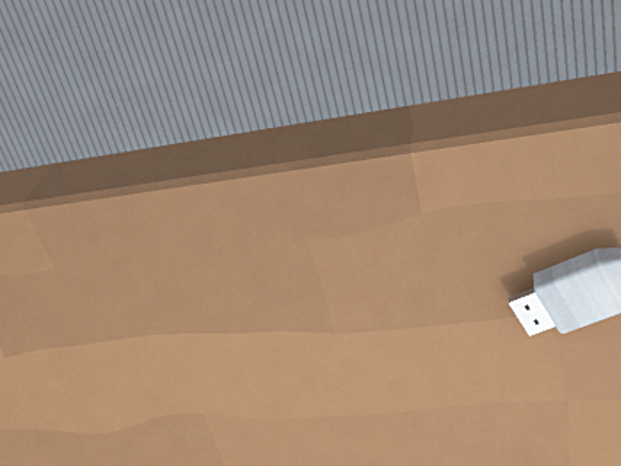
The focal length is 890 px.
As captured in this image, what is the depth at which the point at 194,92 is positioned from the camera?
1.247m

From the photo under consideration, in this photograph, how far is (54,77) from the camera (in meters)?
1.263

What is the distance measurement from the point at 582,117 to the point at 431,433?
12.6 cm

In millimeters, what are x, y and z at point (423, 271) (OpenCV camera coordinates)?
(35, 12, 275)

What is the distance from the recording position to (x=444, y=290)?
27.8 centimetres

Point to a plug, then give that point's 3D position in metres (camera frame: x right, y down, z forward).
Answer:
(578, 291), at (0.078, 0.017, 0.262)

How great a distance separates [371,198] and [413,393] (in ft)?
0.256

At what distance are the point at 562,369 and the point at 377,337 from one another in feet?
0.196

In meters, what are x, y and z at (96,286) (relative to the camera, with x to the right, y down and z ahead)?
(-0.072, 0.018, 0.296)

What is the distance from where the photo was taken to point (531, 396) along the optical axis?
297 millimetres

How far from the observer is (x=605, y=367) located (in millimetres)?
286

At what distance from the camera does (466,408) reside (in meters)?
0.304

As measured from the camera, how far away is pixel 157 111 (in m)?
1.271

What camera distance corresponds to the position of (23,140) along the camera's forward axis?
1.327 metres
